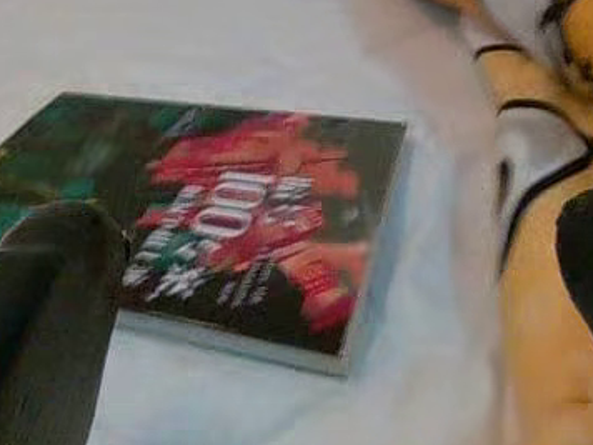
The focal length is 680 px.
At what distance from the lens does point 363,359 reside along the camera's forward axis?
9.48 inches

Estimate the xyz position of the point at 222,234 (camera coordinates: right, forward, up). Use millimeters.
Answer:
(-31, 281, -5)

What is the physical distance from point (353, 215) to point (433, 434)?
0.096 m

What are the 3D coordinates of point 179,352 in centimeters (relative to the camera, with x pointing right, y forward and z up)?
(-4.3, 25.0, -4.7)

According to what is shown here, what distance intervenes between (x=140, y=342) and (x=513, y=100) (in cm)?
18.7

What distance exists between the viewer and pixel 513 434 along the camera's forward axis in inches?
8.36

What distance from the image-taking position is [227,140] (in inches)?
13.07

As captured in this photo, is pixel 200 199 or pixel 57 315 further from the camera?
pixel 200 199

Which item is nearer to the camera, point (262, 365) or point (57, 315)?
point (57, 315)

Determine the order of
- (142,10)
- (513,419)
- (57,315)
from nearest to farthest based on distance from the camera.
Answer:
(57,315)
(513,419)
(142,10)

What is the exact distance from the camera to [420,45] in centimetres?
41.0

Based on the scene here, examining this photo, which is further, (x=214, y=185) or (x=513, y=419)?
(x=214, y=185)

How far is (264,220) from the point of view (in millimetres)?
285

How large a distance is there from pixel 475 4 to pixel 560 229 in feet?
0.877

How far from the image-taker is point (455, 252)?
27.5 cm

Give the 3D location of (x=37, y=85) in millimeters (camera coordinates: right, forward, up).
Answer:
(-160, 412, 84)

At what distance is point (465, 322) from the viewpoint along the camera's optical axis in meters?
0.250

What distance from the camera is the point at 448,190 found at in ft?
0.990

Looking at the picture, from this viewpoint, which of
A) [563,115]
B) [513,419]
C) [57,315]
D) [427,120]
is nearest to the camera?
[57,315]

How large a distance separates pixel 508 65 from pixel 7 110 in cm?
28.0

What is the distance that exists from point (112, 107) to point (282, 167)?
0.373ft

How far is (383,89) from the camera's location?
1.224 ft

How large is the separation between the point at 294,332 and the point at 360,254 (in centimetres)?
4.5
